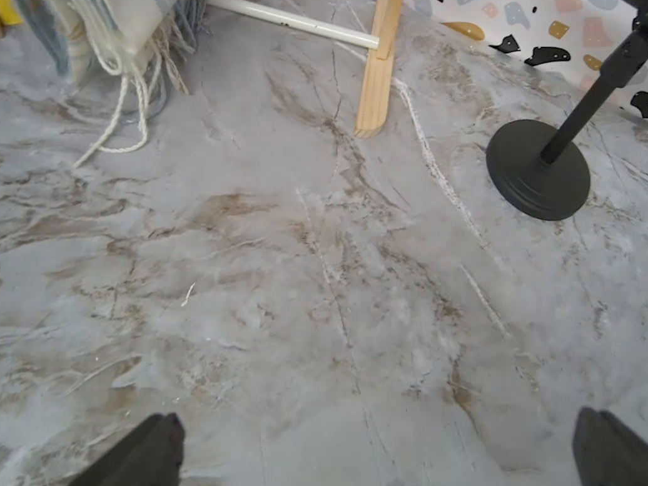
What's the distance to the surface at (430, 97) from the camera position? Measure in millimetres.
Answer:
437 mm.
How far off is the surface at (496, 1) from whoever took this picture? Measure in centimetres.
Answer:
46.7 cm.
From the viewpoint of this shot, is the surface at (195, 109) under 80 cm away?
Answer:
Yes.
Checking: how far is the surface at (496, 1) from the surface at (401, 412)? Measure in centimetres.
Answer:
44.7 cm.
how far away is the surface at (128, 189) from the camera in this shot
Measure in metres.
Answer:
0.351 m.
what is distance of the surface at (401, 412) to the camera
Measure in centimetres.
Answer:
30.4 cm.
